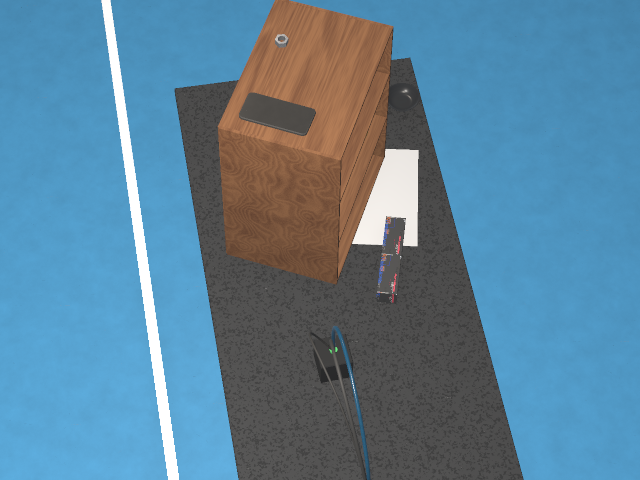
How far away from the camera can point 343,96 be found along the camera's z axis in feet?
11.657

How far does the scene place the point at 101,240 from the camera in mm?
4967

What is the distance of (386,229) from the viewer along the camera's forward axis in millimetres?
3888

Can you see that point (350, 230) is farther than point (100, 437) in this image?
No

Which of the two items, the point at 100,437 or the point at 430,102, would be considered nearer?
the point at 100,437

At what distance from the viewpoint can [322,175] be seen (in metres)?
3.521

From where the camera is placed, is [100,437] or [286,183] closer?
[286,183]

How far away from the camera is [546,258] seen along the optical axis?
16.225 feet

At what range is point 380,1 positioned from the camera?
550.2 cm

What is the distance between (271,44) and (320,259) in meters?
0.500

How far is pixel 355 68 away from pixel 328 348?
1.998ft

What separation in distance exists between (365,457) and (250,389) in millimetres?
360

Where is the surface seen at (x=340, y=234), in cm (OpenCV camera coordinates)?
(4.5, -1.2, 373.1)

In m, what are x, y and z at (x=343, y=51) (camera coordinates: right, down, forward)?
(0.050, -0.404, 3.622)

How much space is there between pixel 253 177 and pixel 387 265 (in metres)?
0.418

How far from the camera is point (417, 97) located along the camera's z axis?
4137 millimetres

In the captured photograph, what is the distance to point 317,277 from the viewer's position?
3.851 m
